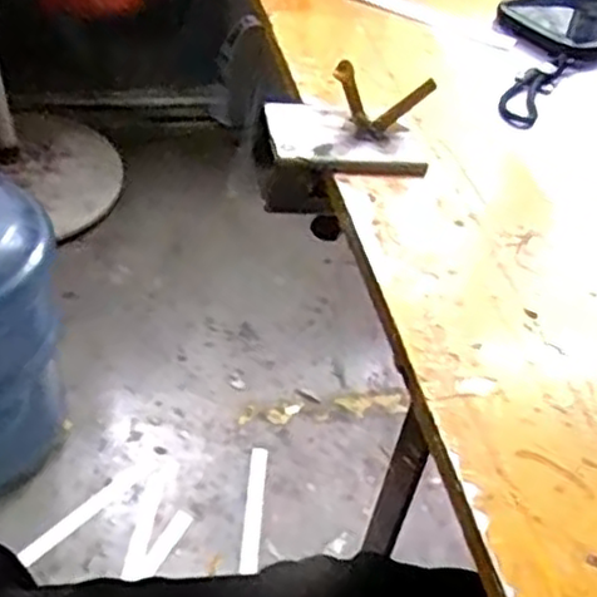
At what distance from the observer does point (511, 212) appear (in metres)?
0.410

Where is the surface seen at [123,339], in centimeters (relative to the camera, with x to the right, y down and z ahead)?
(-26.4, 6.0, 124.4)

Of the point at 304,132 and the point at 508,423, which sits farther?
the point at 304,132

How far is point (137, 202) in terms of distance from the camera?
4.863ft

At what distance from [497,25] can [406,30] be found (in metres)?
0.071

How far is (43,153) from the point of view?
1.430 meters

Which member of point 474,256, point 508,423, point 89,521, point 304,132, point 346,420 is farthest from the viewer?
point 346,420

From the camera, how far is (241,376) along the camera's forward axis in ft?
4.025

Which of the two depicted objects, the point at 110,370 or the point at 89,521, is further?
the point at 110,370

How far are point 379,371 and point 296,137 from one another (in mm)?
876

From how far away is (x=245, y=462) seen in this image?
3.718 ft

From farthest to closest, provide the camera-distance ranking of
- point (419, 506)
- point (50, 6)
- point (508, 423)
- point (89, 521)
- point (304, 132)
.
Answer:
point (50, 6), point (89, 521), point (419, 506), point (304, 132), point (508, 423)

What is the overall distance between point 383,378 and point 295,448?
181mm

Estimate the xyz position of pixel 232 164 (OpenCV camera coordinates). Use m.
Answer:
(-0.126, -0.256, 1.555)

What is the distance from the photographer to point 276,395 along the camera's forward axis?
121.7 centimetres

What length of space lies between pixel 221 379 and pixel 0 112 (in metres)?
0.625

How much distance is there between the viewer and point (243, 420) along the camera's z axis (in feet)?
3.885

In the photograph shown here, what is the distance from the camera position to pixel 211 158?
1.585 meters

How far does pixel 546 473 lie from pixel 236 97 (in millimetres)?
371

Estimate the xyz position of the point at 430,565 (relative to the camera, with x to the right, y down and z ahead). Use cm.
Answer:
(7.5, 15.1, 48.9)

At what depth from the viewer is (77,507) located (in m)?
1.068

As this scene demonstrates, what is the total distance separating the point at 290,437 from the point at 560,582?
928mm
